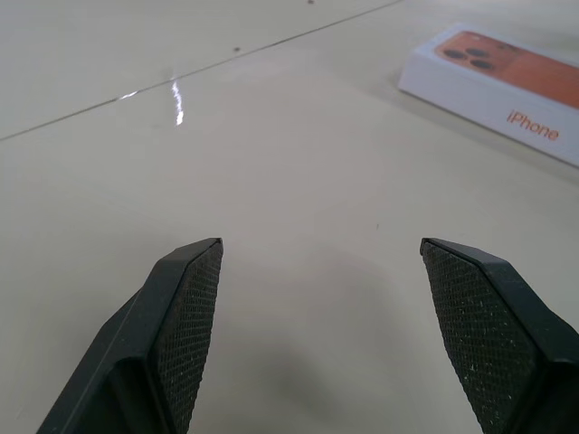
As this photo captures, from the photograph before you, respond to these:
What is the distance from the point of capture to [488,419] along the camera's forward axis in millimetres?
69

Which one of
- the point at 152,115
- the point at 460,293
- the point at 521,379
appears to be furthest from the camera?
the point at 152,115

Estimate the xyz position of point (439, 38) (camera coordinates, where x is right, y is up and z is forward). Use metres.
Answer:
(0.109, 0.130, 0.256)

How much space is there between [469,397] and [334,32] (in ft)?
1.03

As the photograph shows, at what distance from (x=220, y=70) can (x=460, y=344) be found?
22.6 cm

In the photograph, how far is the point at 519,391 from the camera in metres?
0.06

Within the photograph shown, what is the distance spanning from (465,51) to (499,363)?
24.6cm

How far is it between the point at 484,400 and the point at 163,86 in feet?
0.75

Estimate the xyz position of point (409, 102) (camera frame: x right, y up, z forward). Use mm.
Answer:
(82, 79, 242)

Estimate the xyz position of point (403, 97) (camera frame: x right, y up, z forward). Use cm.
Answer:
(8.0, 8.4, 24.8)

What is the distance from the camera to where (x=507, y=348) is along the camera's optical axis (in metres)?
0.06

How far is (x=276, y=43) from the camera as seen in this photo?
0.29m

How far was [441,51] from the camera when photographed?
0.24 meters

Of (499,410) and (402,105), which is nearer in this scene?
(499,410)

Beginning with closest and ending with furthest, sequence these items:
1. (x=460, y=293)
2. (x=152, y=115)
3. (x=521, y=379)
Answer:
(x=521, y=379) → (x=460, y=293) → (x=152, y=115)

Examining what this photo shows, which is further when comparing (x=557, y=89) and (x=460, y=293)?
(x=557, y=89)

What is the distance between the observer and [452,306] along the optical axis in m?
0.09

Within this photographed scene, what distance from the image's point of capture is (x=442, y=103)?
238mm

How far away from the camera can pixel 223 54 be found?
0.26m

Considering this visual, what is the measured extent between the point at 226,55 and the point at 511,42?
21.5 centimetres

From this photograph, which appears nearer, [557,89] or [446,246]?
[446,246]

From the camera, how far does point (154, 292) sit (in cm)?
6.9

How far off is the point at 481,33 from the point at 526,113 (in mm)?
103
